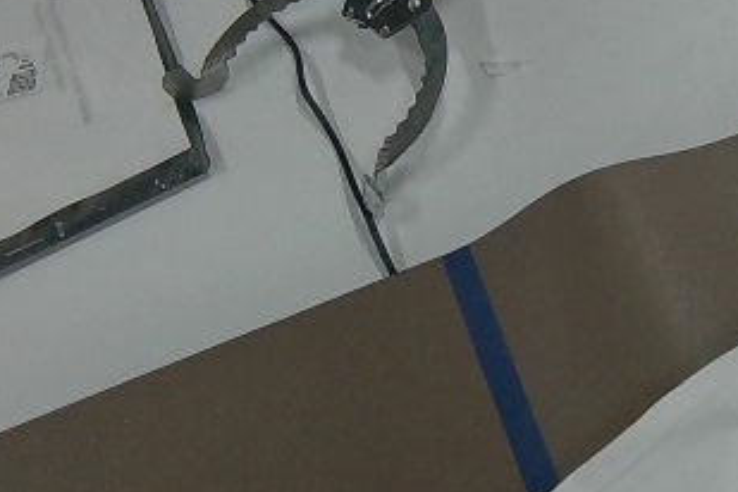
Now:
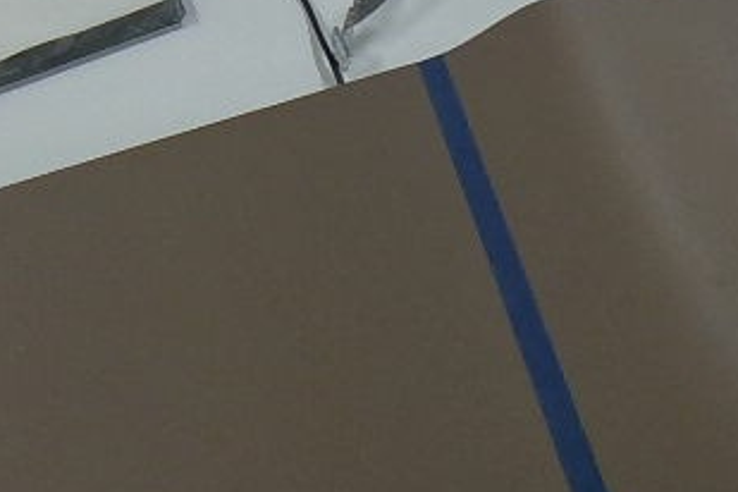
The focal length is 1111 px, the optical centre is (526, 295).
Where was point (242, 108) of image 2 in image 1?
[274, 268]
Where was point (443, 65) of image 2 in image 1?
[470, 260]
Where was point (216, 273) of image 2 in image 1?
out of view
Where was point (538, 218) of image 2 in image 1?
[586, 452]
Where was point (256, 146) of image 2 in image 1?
[270, 372]
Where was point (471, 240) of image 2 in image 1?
[511, 482]
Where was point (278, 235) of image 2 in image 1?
[296, 483]
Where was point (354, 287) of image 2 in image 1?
out of view
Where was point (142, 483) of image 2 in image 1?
out of view
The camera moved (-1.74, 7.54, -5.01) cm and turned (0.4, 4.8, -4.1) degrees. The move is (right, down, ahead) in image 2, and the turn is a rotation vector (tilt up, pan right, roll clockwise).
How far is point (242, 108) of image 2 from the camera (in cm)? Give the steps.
Same point in image 1: (274, 268)
Lens distortion: small
Corrected for the turn = (274, 268) rotated by (-0.4, -4.8, 4.1) degrees = (177, 253)
Parallax in y = 253 − 108 = 145 px
Pixels from centre = 253 − 295 = -42 px
Depth = (focal length × move down − pixels from centre × move ahead) / parallax = (1111 × 7.54 − (-42) × (-5.01)) / 145 = (8376.94 − 210.42) / 145 = 8166.52 / 145 = 56.3 cm
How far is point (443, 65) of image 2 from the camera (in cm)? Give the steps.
Same point in image 1: (470, 260)
Lens distortion: small
Corrected for the turn = (470, 260) rotated by (-0.4, -4.8, 4.1) degrees = (379, 260)
Parallax in y = 260 − 65 = 195 px
Pixels from centre = 260 − 295 = -35 px
Depth = (focal length × move down − pixels from centre × move ahead) / parallax = (1111 × 7.54 − (-35) × (-5.01)) / 195 = (8376.94 − 175.35) / 195 = 8201.59 / 195 = 42.1 cm
